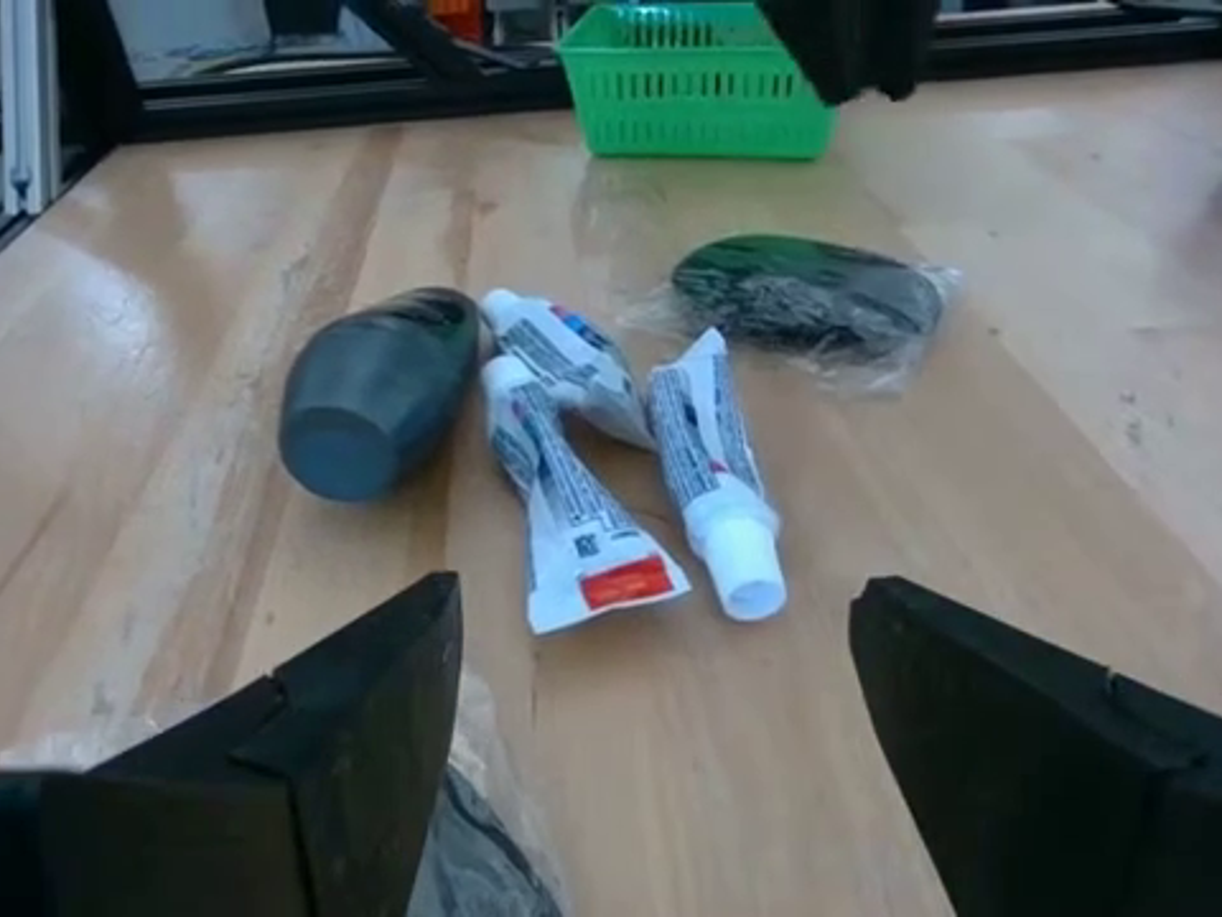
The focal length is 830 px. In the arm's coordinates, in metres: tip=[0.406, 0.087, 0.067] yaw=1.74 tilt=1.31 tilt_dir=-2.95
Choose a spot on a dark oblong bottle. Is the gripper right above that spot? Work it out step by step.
Dark oblong bottle: at (375, 390)
Spot straight below the gripper: (661, 875)
Error right in the picture ~ -0.062 m
Error up in the picture ~ 0.104 m
Picture right, in the arm's axes = (cos(yaw), sin(yaw)) = (cos(1.74), sin(1.74)) = (-0.168, 0.986)
Picture up, in the arm's axes = (-sin(yaw), cos(yaw)) = (-0.986, -0.168)
Move = error right * picture right + error up * picture up = -0.062 * (-0.168, 0.986) + 0.104 * (-0.986, -0.168) = (-0.092, -0.079) m
New position = tip + move = (0.406, 0.087) + (-0.092, -0.079) = (0.314, 0.008) m
Length of the move = sqrt((-0.092)**2 + (-0.079)**2) = 0.121 m
Lined up (within 0.02 m)? 0.121 >= 0.02, so no
